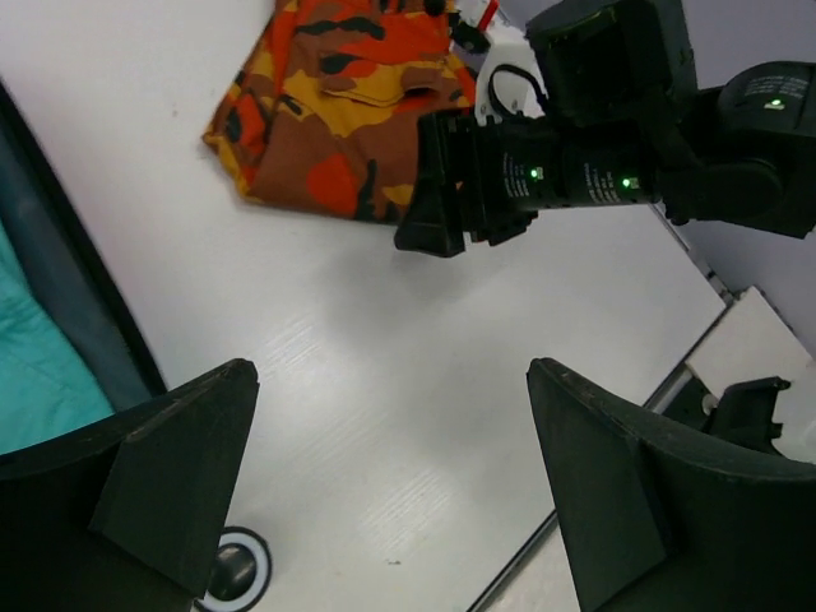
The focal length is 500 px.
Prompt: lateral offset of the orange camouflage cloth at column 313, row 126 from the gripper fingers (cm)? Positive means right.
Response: -8.7

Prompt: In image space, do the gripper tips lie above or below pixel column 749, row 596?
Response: above

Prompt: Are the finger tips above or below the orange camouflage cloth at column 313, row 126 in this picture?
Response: below

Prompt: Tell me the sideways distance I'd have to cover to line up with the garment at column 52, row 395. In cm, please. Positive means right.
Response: -21.4

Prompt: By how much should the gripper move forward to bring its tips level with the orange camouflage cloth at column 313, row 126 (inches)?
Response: 14.0

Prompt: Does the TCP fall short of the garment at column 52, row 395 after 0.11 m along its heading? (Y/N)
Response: N

